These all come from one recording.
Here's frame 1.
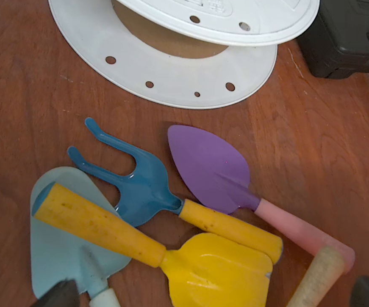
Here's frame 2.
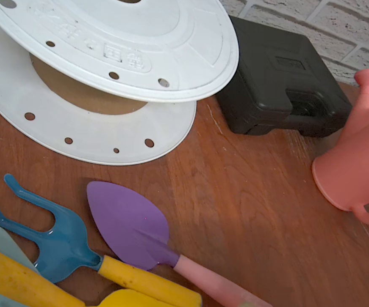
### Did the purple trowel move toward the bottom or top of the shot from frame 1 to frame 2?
bottom

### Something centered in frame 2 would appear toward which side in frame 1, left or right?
right

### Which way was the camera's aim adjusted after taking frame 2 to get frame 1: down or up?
down

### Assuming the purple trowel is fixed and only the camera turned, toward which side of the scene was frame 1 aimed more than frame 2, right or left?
left

